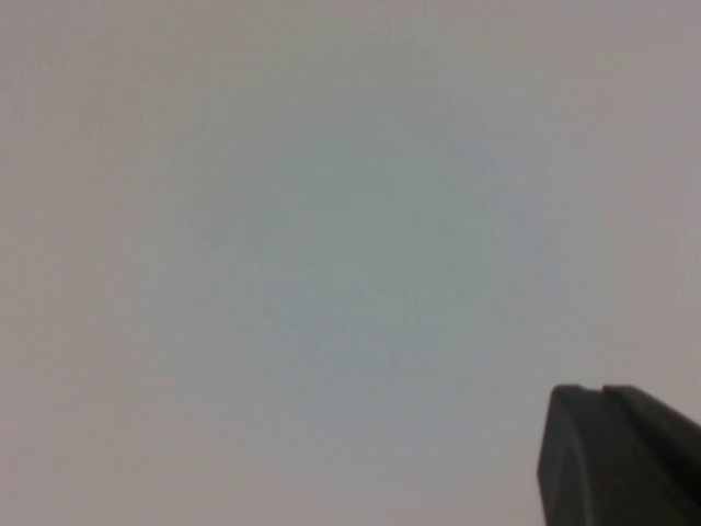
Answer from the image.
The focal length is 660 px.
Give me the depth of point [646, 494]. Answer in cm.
About 7.7 cm
